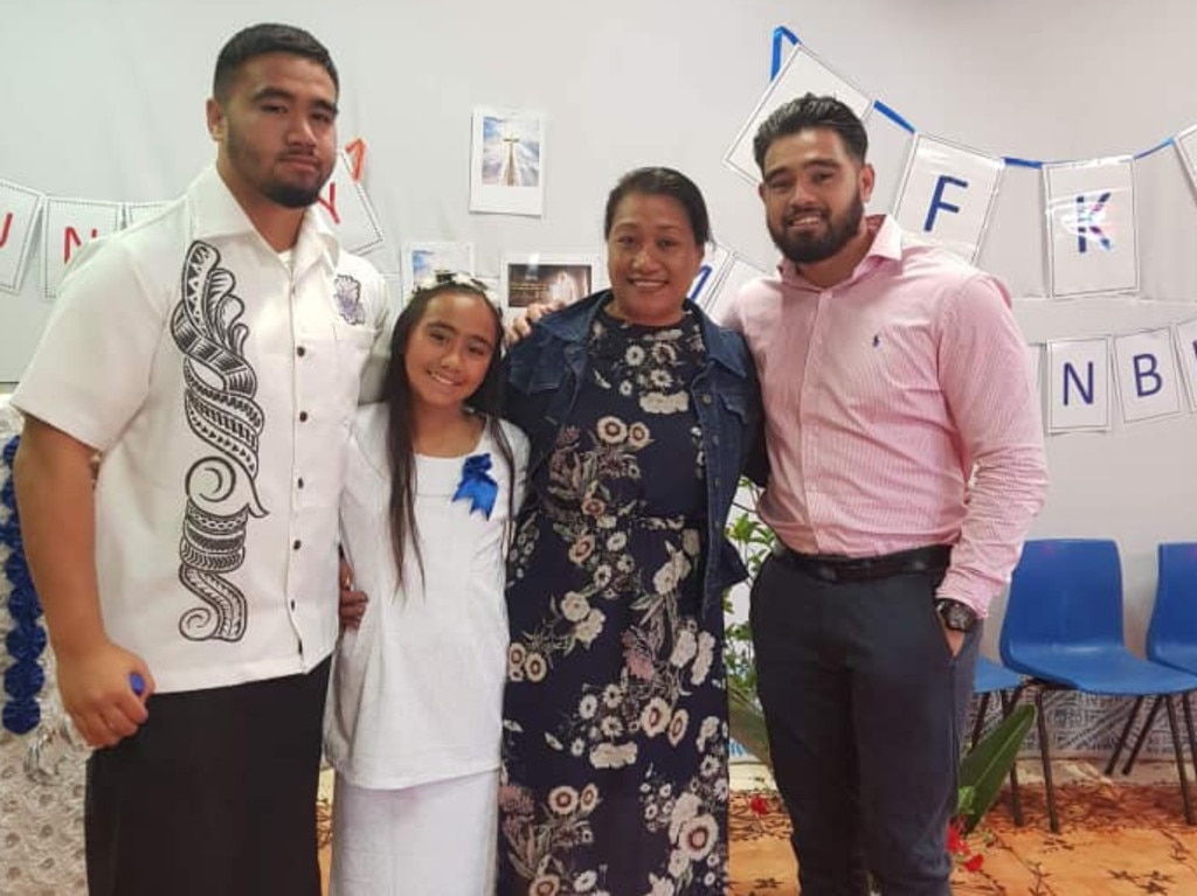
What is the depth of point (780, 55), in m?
2.943
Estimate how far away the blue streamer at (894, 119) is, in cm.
302.7
